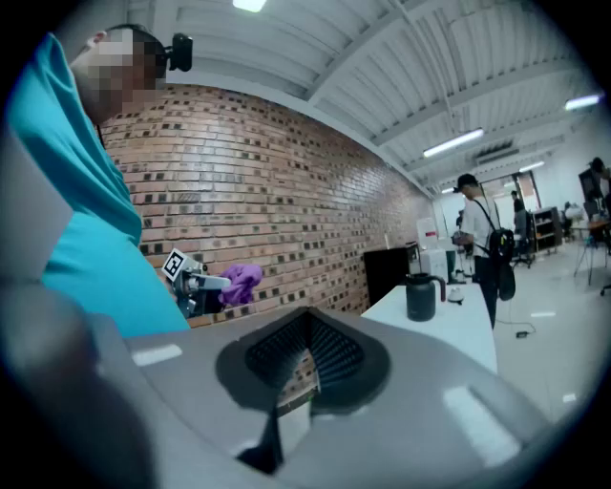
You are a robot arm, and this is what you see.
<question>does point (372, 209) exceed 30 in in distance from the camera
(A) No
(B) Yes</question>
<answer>(B)</answer>
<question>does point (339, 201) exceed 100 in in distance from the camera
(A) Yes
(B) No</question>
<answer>(B)</answer>
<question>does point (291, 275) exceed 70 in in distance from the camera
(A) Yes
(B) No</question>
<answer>(B)</answer>
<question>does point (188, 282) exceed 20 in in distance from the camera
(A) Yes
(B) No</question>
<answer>(B)</answer>
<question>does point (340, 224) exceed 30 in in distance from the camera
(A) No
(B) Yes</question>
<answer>(B)</answer>
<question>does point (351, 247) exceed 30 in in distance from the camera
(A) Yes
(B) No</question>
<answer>(A)</answer>
